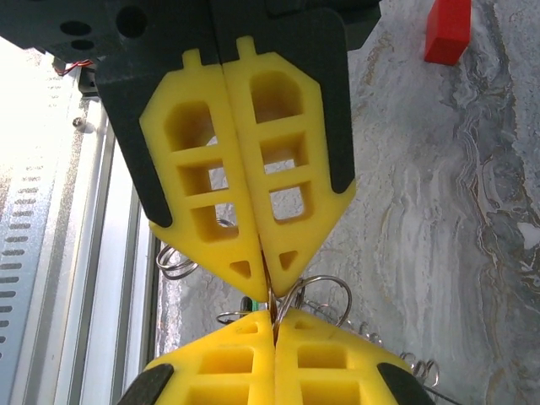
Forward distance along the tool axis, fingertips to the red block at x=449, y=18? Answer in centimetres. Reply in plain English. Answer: Projected onto the approach axis, the distance from the fingertips to the red block at x=449, y=18 comes to 27.0cm.
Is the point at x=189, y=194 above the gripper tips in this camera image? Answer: Yes.
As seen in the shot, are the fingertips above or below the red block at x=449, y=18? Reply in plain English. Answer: The fingertips appear below the red block at x=449, y=18 in the shot.
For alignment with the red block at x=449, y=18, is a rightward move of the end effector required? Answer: yes
